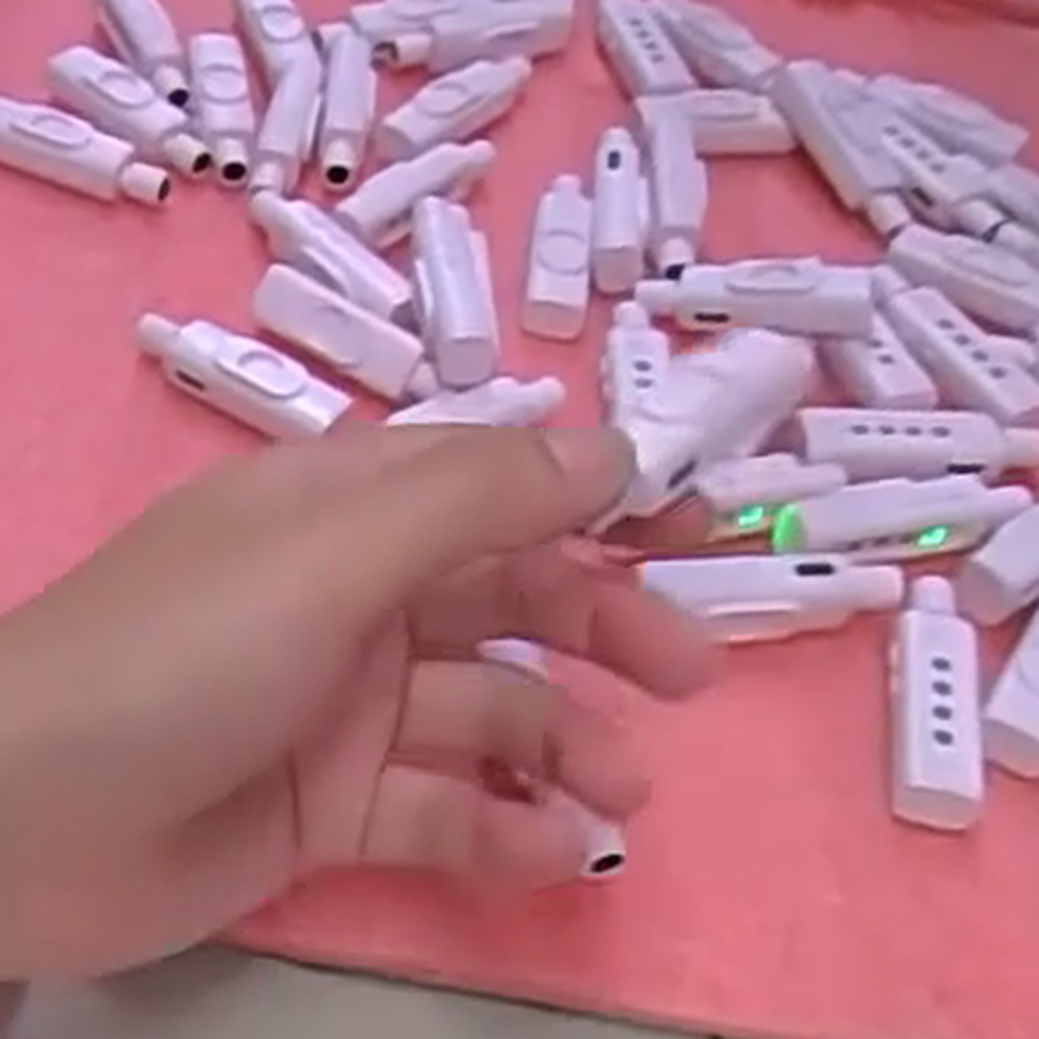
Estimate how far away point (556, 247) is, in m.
0.44
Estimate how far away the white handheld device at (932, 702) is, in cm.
34.9
